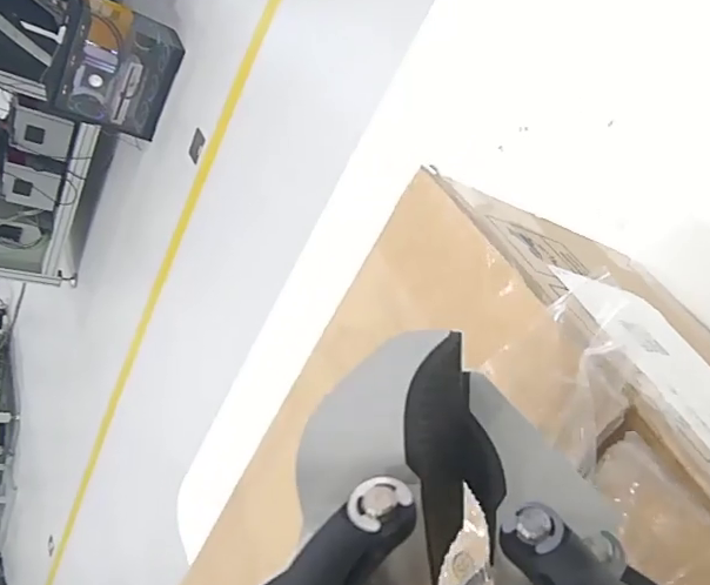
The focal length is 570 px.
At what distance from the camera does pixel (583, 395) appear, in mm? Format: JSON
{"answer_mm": 135}

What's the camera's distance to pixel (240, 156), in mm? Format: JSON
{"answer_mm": 2196}

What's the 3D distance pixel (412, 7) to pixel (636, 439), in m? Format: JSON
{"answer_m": 1.612}

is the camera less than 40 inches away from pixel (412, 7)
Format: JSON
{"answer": false}

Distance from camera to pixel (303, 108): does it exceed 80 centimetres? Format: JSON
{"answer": true}

